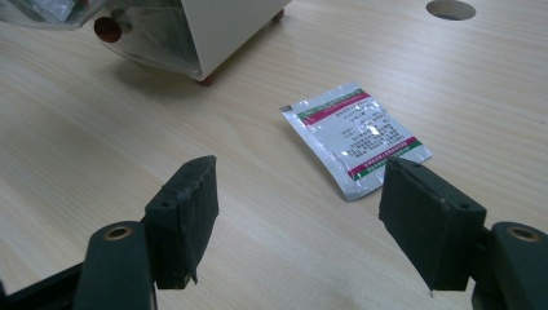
Estimate the camera's range to the surface at 238,79. -> The depth is 24.6 centimeters.
Please tell me whether the surface at 149,39 or the surface at 87,35 is farther from the camera. -> Probably the surface at 87,35.
How much distance lies between the pale wood-grain table at 96,141 and the silver sachet at 357,137, point to point? -> Looks like 19.2 centimeters.
Can you tell me whether the pale wood-grain table at 96,141 or the surface at 309,56 is closer to the camera? -> The pale wood-grain table at 96,141 is closer.
